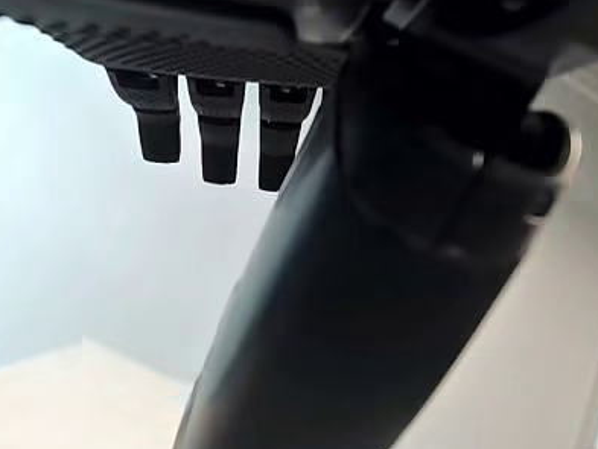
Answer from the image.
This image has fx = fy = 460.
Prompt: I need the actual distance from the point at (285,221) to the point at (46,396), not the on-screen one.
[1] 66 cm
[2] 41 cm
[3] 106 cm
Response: [1] 66 cm

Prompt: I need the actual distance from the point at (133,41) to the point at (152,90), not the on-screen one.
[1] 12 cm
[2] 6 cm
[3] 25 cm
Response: [2] 6 cm

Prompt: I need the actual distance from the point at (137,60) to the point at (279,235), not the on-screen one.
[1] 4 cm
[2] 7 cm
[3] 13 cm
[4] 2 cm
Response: [1] 4 cm

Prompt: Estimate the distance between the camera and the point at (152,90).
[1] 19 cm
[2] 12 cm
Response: [2] 12 cm

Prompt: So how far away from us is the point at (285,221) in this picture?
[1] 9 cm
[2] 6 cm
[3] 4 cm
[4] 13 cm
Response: [2] 6 cm

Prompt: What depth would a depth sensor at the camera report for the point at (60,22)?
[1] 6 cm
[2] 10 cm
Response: [1] 6 cm

